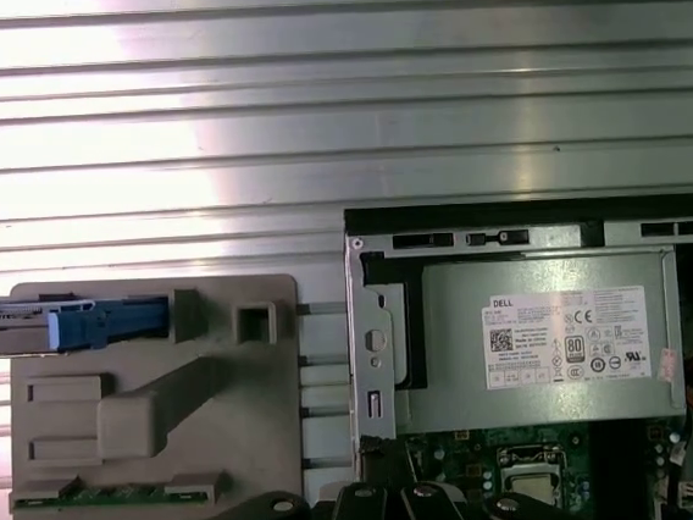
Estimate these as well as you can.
the spot at pixel x=281, y=73 depth: 0.387 m
lens-to-spot at pixel x=570, y=383 distance: 0.217 m
the spot at pixel x=294, y=294 camera depth: 0.373 m
distance from the spot at pixel x=570, y=383 to the spot at pixel x=294, y=294: 0.214 m
